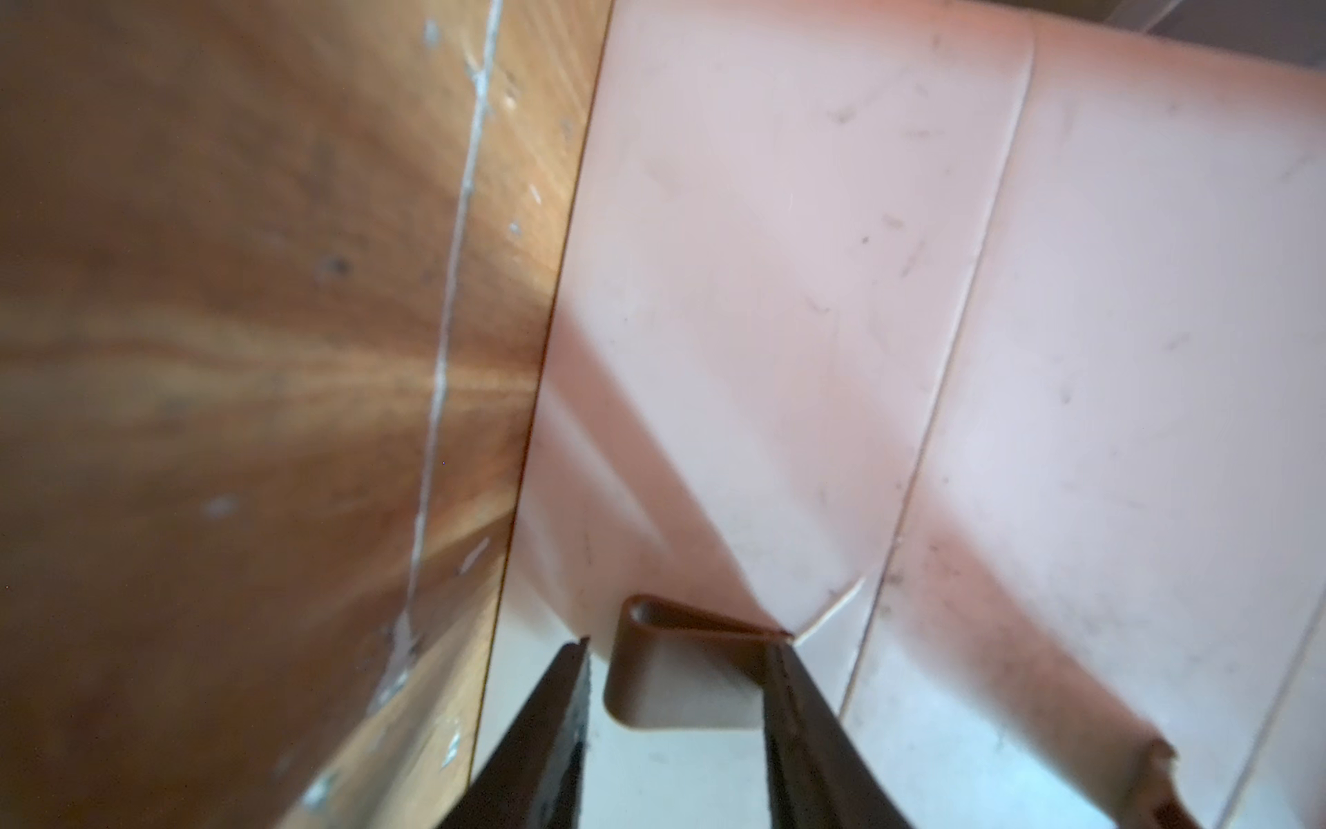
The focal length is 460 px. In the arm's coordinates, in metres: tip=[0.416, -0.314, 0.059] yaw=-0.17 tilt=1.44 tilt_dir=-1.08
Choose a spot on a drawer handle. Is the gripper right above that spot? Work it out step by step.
Drawer handle: at (681, 691)
Spot straight below the gripper: (668, 664)
Gap right in the image ≈ -0.002 m
Gap up in the image ≈ 0.007 m (as if seen from straight overhead; perspective puts the point's pixel below the landing spot)
Image right, in the arm's axes = (cos(yaw), sin(yaw)) = (cos(-0.17), sin(-0.17)) = (0.986, -0.169)
Image up, in the arm's axes = (-sin(yaw), cos(yaw)) = (0.169, 0.986)
Move = gap right · image right + gap up · image up = -0.002 · (0.986, -0.169) + 0.007 · (0.169, 0.986) = (-0.001, 0.007) m
New position = tip + move = (0.416, -0.314) + (-0.001, 0.007) = (0.415, -0.307) m
Length of the move = √((-0.001)² + 0.007²) = 0.007 m
Lined up (within 0.02 m)? 0.007 < 0.02, so yes
